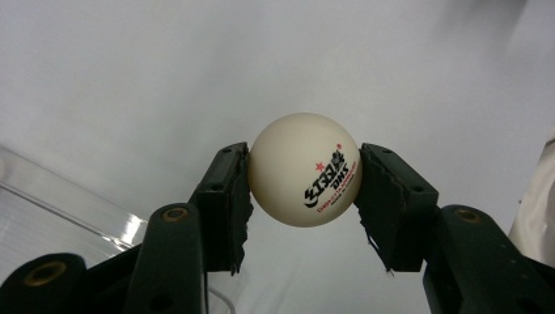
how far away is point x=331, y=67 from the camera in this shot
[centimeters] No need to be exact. Approx. 25 cm.
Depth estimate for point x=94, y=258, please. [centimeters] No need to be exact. Approx. 24 cm.
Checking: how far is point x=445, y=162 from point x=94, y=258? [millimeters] Approx. 312 mm.
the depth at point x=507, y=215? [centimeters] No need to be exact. Approx. 24 cm.
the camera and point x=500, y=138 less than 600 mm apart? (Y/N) Y.
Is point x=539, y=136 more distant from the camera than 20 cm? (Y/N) Y.
